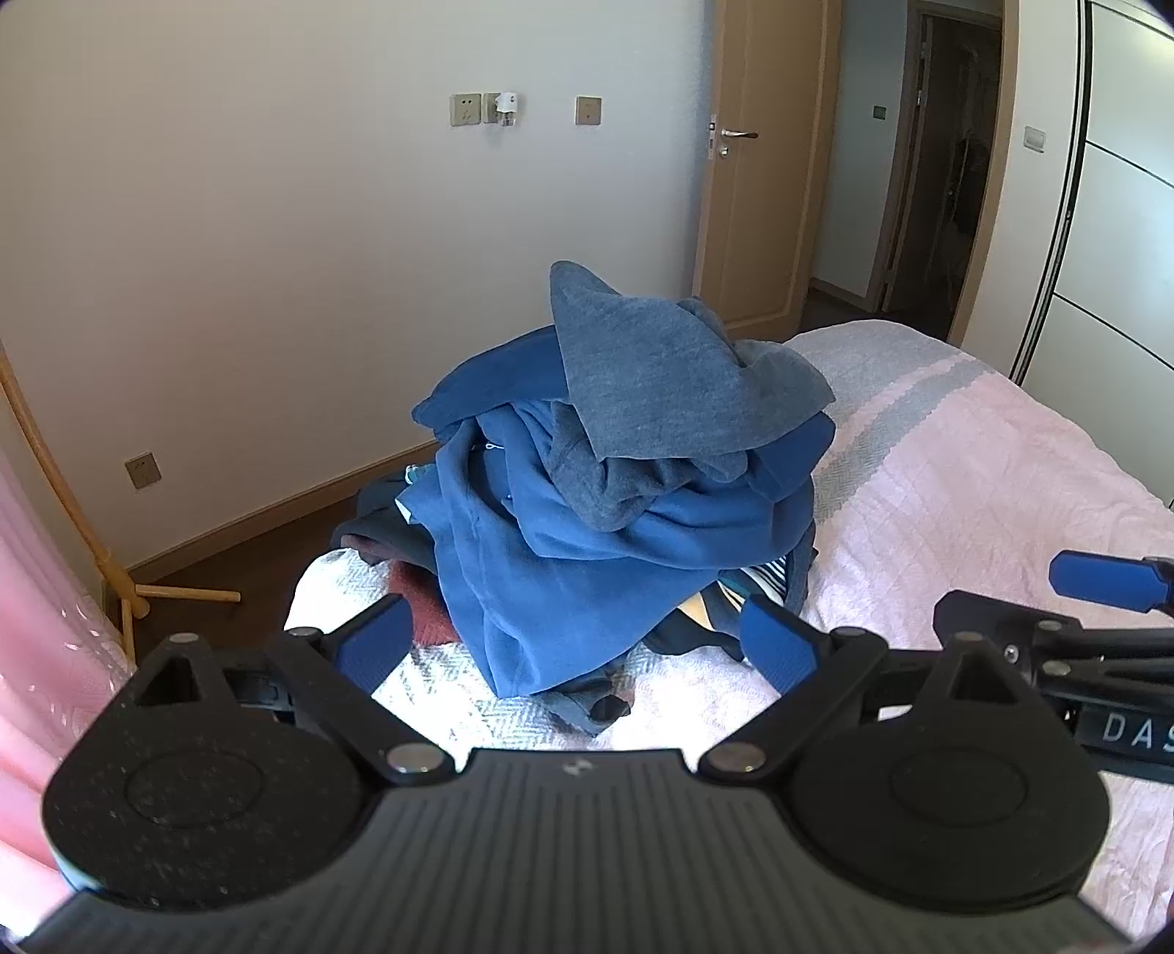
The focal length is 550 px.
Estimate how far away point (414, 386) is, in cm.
138.4
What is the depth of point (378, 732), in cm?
6.6
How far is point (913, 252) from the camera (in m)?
2.446
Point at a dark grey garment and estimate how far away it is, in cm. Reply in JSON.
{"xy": [658, 382], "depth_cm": 39.8}
